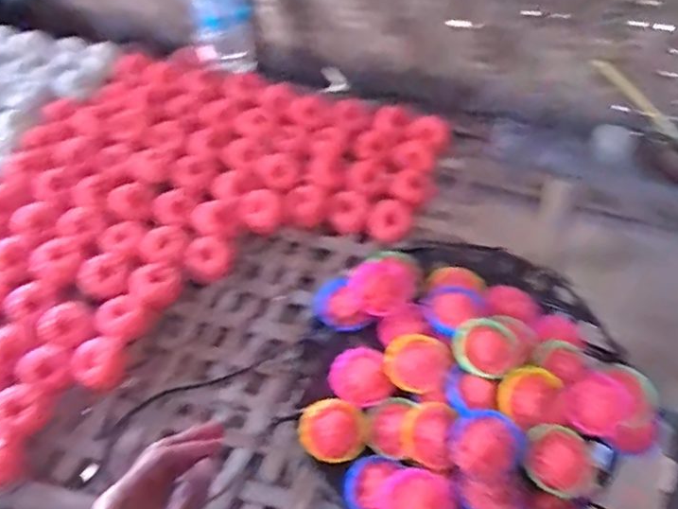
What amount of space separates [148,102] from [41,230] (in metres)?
0.227

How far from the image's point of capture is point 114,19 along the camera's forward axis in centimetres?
108.5

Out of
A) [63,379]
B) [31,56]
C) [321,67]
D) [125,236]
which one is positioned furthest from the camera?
[321,67]

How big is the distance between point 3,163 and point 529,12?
73.0 centimetres

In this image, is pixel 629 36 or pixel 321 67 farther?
pixel 321 67

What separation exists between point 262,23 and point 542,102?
47.3 centimetres

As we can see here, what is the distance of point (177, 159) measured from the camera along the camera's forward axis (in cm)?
72.7

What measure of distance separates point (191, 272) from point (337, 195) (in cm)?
19.8

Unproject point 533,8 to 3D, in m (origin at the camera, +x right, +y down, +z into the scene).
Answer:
(0.278, -0.345, 0.792)

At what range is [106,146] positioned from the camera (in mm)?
739

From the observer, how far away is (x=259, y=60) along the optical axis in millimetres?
988

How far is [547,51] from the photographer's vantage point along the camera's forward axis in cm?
83.4

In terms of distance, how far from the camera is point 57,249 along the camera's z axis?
0.646m

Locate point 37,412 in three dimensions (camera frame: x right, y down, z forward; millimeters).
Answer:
(-297, 158, 552)

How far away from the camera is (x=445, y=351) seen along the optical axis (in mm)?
542

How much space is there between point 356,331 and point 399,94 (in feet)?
1.792

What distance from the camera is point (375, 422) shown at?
53.9 centimetres

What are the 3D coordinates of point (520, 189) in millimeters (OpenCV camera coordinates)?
(324, -113, 966)

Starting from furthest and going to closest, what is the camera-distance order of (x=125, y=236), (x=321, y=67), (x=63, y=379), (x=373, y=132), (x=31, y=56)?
(x=321, y=67) > (x=31, y=56) > (x=373, y=132) > (x=125, y=236) > (x=63, y=379)

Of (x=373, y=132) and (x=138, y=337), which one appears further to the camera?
(x=373, y=132)

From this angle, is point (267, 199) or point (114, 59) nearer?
point (267, 199)

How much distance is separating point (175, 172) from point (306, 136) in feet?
0.572

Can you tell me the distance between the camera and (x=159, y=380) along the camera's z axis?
59.1 cm
